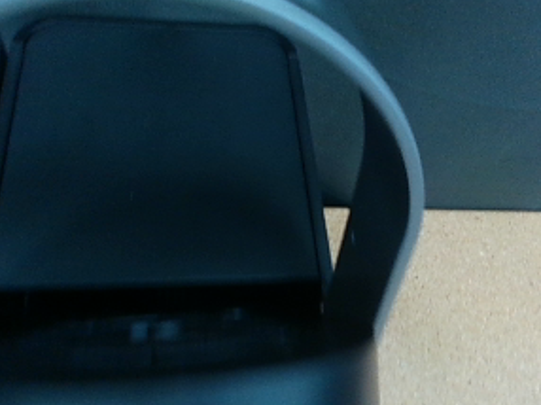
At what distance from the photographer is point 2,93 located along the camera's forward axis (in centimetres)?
22.5

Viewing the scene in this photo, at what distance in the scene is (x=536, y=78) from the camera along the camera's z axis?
1.327ft

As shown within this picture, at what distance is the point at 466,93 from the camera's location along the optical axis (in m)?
0.42

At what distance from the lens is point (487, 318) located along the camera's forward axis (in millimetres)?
544

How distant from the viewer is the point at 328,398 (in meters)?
0.10

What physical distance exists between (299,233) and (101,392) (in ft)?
0.41

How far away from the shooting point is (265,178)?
0.22 m

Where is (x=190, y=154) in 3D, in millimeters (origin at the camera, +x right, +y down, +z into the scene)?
(-31, -18, 221)

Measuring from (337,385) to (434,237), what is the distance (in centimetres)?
50.1

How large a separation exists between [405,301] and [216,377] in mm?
470

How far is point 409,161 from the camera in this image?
120 millimetres

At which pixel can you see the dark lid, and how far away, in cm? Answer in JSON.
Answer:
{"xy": [152, 173], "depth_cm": 21.3}

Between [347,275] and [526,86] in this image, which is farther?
[526,86]

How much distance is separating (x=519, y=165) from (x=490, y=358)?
0.574ft

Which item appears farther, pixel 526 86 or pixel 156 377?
pixel 526 86

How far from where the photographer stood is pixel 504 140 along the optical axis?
1.565 feet

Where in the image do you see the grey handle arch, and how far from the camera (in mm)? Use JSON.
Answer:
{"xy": [388, 192], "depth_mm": 140}

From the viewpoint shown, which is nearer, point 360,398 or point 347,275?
point 360,398

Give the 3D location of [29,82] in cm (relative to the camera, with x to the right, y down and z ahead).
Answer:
(-9.4, -4.7, 22.9)
